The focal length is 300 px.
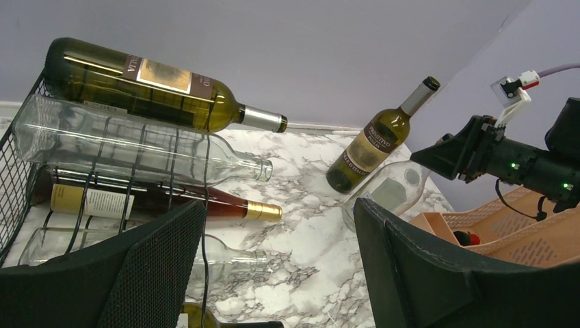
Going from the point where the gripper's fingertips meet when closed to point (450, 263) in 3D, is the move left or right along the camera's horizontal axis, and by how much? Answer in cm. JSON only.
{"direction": "right", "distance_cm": 4.5}

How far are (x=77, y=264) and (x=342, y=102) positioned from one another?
742 mm

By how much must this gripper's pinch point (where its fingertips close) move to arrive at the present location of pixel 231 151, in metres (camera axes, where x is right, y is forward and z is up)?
(-0.071, 0.232, 0.040)

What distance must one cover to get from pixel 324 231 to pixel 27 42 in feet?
1.75

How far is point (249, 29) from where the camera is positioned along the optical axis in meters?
0.49

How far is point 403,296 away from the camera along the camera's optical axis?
9.1 centimetres

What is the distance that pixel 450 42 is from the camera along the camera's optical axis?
2.403ft

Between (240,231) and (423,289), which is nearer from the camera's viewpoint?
(423,289)

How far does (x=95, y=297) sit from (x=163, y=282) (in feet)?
0.12

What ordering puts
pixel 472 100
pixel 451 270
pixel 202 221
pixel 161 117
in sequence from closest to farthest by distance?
pixel 451 270 < pixel 202 221 < pixel 161 117 < pixel 472 100

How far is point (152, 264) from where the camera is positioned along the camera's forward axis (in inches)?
3.57

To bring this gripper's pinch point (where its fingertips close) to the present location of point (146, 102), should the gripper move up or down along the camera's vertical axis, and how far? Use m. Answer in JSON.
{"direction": "up", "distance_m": 0.098}

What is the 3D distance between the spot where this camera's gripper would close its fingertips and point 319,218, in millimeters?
445

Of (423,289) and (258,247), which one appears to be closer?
(423,289)

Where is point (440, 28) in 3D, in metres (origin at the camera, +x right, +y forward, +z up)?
(0.342, 0.677, 0.322)

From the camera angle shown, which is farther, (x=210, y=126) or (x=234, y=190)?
(x=234, y=190)

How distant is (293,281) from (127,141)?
0.31m

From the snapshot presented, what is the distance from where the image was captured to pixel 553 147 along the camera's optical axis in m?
0.37

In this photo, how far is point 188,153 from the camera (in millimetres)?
366

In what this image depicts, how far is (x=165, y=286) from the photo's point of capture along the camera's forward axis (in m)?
0.10

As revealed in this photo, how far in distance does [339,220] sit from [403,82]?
17.21 inches

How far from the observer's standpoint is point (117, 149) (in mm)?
328

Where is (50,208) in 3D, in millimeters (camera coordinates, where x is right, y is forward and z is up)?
(-276, 334, -46)

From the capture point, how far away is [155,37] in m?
0.45

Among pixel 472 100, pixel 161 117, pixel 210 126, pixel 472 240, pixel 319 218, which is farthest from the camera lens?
pixel 472 100

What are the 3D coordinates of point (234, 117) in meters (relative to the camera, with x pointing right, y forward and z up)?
(-0.081, 0.411, 0.070)

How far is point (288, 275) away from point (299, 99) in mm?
397
